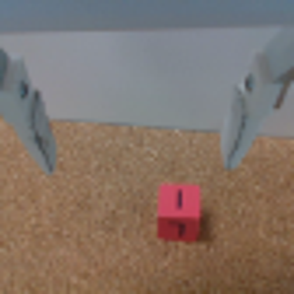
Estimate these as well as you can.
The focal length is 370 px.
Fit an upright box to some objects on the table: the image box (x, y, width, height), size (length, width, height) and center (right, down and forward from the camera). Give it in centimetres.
red cube: [158, 186, 42, 56]; [3.5, 3.2, 3.6]; [2.7, 5.8, 31.5] cm

